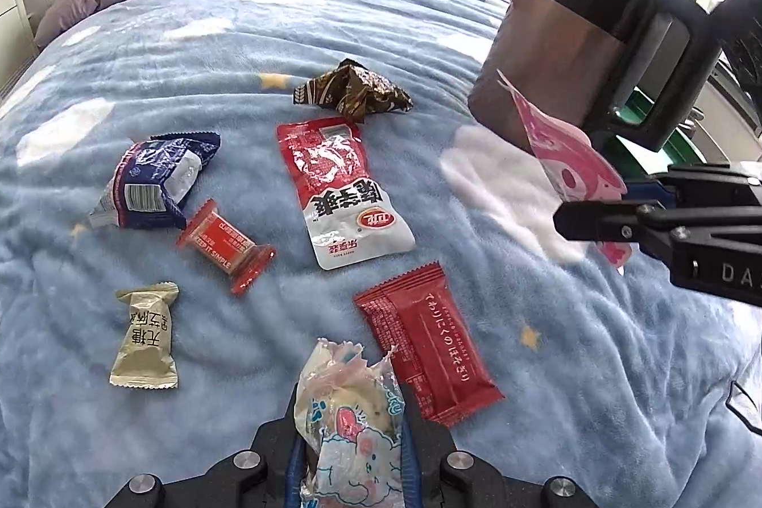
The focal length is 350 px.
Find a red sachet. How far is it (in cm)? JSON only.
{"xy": [428, 341], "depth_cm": 18.5}
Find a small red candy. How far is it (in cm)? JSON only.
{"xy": [227, 244], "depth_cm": 19.7}
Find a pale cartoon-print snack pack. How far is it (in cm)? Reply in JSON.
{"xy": [348, 432], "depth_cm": 9.1}
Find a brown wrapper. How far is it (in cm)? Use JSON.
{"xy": [354, 90], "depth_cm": 23.3}
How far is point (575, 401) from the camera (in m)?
0.18
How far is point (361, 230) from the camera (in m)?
0.21
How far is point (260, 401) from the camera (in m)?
0.17
